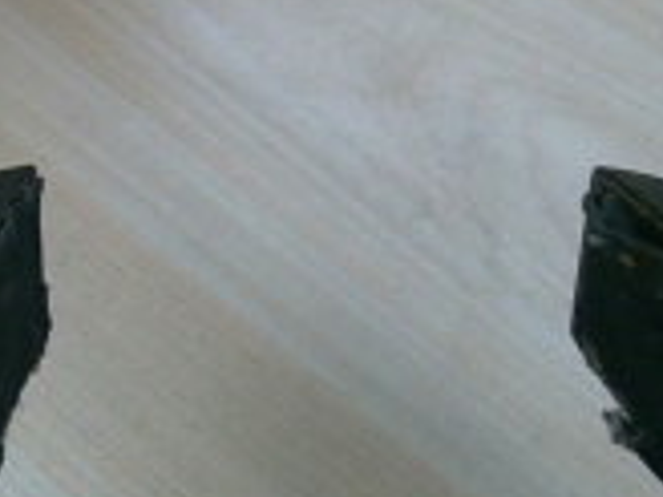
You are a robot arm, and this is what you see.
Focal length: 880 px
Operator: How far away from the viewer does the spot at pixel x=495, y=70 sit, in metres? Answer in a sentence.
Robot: From where the picture was taken, the spot at pixel x=495, y=70 is about 0.187 metres away.
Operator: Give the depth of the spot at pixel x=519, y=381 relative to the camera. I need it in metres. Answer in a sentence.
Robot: The distance from the camera to the spot at pixel x=519, y=381 is 0.172 metres.
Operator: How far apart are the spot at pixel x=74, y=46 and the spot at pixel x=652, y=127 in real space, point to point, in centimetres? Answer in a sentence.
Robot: The real-world distance between the spot at pixel x=74, y=46 and the spot at pixel x=652, y=127 is approximately 12.1 centimetres.
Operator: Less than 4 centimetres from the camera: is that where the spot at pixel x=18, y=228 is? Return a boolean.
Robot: False
